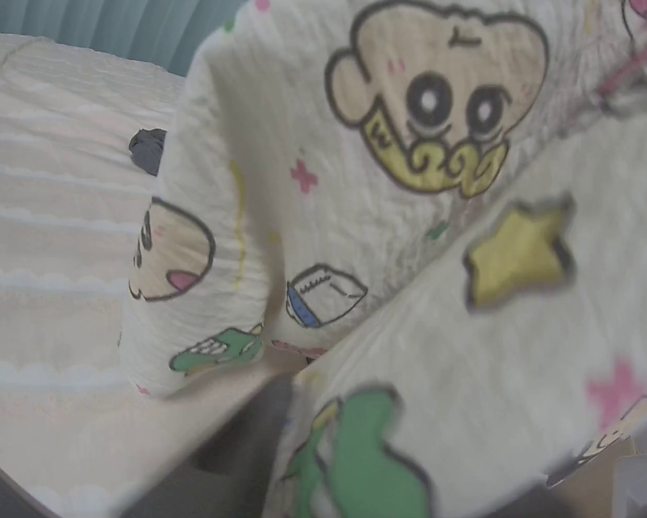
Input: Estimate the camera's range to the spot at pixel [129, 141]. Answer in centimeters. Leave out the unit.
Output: 34.3
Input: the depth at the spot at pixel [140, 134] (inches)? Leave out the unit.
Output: 12.9
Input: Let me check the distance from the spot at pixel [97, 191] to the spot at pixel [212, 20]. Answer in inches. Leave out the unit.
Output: 50.3
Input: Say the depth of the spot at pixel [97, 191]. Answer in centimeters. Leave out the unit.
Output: 24.5
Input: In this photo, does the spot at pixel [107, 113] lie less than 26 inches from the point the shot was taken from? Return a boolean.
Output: true
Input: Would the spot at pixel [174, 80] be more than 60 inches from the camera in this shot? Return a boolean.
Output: false
